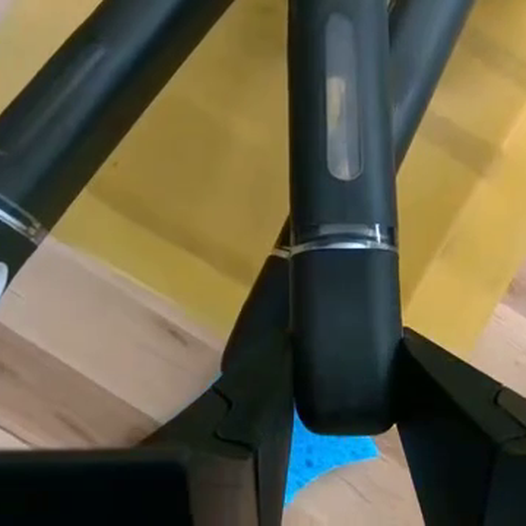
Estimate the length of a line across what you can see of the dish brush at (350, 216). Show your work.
Actual size ≈ 2.4 cm
Edge pixels: (290, 218), (397, 216)
Size in the image = √((397 - 290)² + (218 - 216)²) = 107 px
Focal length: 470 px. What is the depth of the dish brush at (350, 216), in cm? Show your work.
Depth = focal length × actual size / size in the image = 470 × 2.4 / 107 = 10.5 cm
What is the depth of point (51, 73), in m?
0.14
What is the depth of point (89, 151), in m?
0.14
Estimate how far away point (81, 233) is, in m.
0.22
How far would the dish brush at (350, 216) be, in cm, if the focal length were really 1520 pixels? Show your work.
Depth = focal length × actual size / size in the image = 1520 × 2.4 / 107 = 34.1 cm
